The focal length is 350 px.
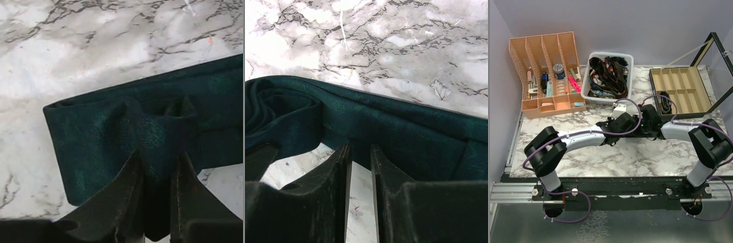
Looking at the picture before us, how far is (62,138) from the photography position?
7.66 inches

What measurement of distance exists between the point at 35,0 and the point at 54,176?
0.330ft

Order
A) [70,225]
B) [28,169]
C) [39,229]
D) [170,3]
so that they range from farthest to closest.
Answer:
[28,169] > [170,3] > [70,225] > [39,229]

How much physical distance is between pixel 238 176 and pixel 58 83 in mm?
116

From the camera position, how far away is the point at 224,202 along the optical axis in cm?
19.7

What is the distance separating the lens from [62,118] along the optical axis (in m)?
0.19

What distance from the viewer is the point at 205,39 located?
0.626 ft

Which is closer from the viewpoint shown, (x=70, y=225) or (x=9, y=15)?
(x=70, y=225)

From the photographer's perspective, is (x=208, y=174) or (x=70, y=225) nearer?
(x=70, y=225)

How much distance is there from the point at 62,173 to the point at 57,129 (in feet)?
0.08

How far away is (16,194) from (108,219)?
150 mm

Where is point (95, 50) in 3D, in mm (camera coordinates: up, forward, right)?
(40, 202, -14)

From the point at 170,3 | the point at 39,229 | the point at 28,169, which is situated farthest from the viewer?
the point at 28,169

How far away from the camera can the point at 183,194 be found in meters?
0.10

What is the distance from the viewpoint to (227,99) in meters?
0.18

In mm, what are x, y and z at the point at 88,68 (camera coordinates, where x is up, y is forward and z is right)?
(30, 204, -18)

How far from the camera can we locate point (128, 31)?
19.8 centimetres

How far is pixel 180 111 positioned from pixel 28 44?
0.10 meters

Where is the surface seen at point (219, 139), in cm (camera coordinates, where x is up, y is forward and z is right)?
(-1.0, 18.7, 5.3)

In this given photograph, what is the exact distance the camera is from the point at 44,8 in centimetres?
20.5

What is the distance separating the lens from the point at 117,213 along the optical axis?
0.09 m

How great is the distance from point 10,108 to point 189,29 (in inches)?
4.42

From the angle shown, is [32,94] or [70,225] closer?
[70,225]
